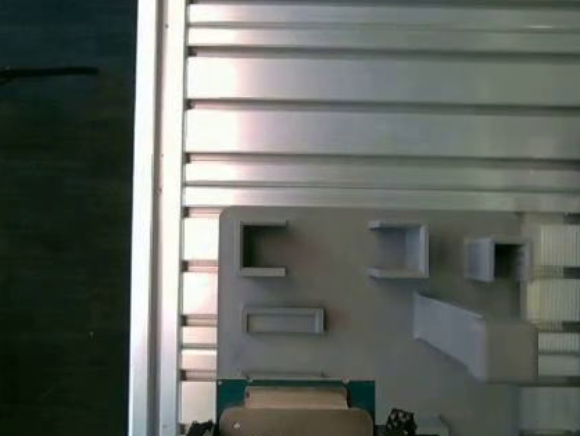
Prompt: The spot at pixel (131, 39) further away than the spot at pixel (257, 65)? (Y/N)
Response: Y

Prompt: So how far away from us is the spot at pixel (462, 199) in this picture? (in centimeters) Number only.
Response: 40.9

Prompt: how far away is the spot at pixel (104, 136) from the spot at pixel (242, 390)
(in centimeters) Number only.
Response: 116.5

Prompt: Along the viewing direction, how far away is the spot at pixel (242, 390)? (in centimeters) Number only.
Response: 16.4

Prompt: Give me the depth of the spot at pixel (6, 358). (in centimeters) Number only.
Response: 120.0

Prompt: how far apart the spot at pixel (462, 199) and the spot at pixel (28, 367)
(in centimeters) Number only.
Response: 112.2

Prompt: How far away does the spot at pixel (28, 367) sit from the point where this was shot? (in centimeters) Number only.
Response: 120.0

